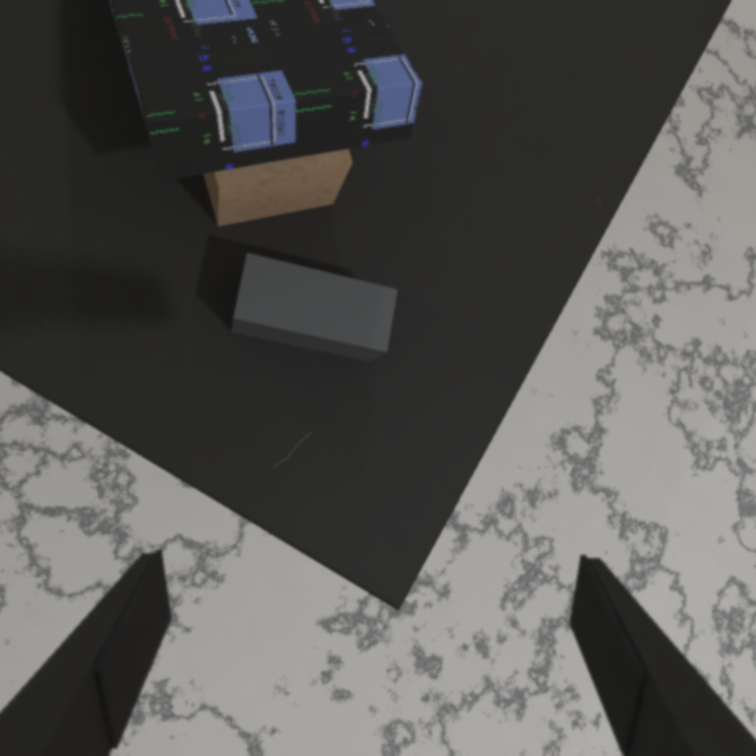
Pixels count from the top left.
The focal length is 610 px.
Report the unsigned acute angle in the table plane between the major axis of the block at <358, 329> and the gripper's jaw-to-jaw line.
9°
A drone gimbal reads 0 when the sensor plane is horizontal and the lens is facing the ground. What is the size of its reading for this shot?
16°
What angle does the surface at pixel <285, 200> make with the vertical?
0°
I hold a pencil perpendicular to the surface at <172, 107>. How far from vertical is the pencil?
22°
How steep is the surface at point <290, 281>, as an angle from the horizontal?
0°
